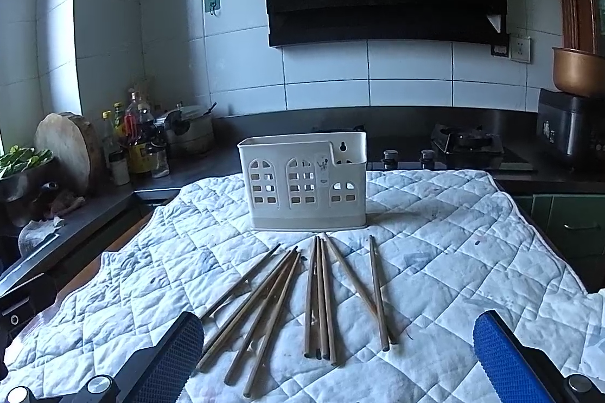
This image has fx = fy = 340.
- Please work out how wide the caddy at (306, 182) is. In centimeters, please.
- 18.6 cm
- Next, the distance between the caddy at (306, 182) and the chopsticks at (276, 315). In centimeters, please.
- 22.0 cm
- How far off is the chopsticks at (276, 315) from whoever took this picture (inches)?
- 13.5 in
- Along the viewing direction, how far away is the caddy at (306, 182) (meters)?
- 0.496 m
